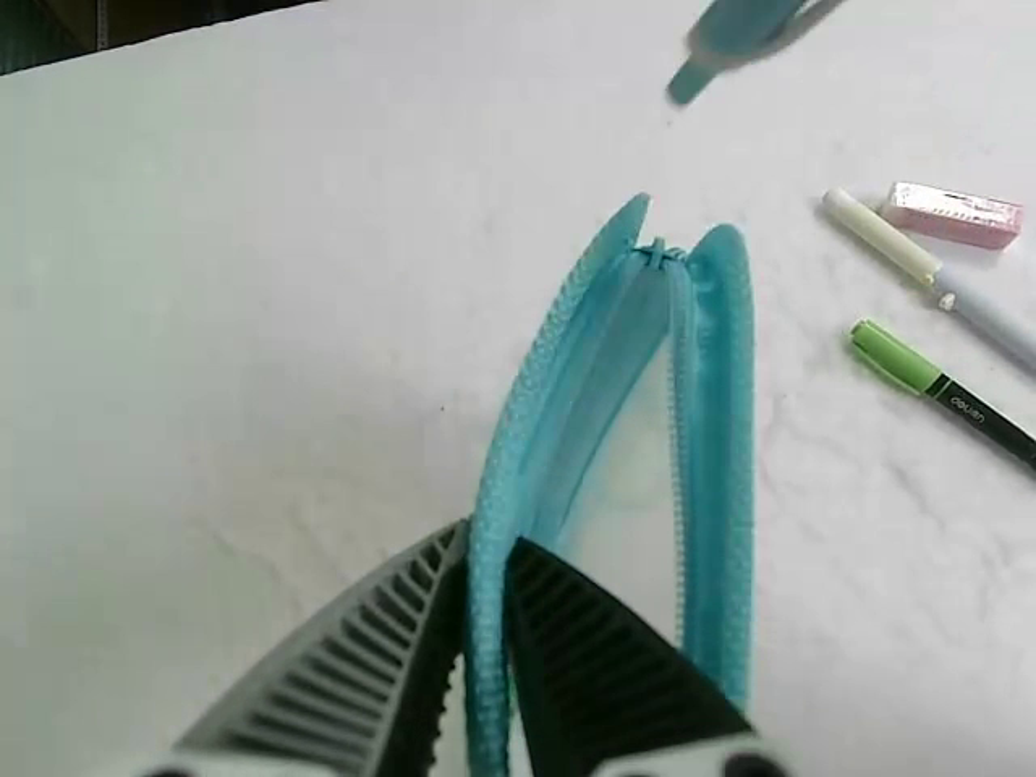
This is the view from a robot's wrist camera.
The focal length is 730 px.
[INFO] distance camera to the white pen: 352 mm
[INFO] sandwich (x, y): no sandwich visible
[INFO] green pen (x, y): (907, 369)
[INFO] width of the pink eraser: 24 mm
